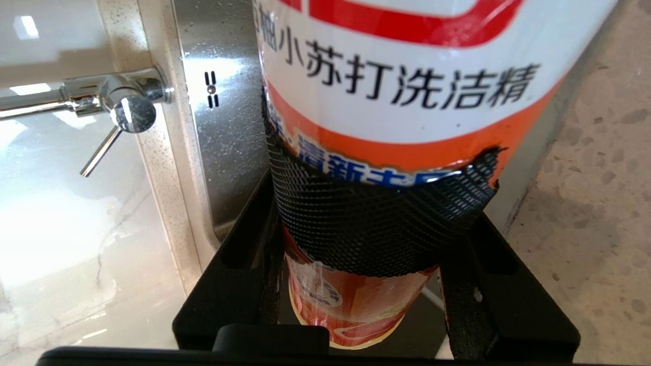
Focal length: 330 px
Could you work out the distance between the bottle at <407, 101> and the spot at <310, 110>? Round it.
About 0.02 metres.

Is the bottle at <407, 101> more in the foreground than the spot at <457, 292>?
Yes

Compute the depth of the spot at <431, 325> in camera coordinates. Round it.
0.44 metres, roughly.

